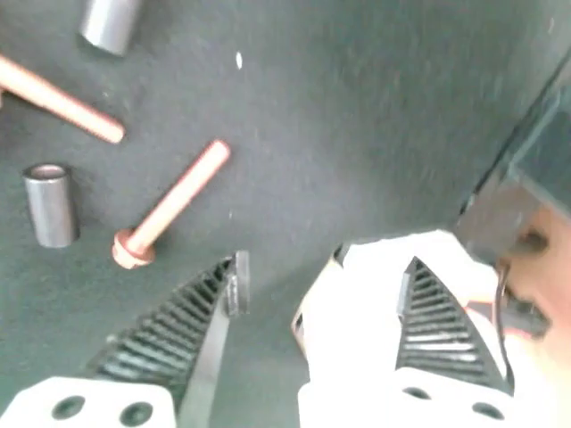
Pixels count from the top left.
1. What's the depth of the bolt at (169, 206) in this frame?
The camera is 18.0 cm from the bolt at (169, 206).
2. What is the depth value of point (76, 29)?
Estimated at 15.1 cm.
3. is the camera less than 30 cm away from point (44, 66)
Yes
4. whats closer to the camera point (96, 235) or point (196, 107)
Point (196, 107) sits closer.
5. I want to know how far point (142, 211) is from the camera.
Somewhere near 18.7 cm.
6. Compute the depth of point (66, 231) in camera coordinates.
That's 18.2 cm.
7. Is point (186, 226) less than 8 cm out from the lens?
No
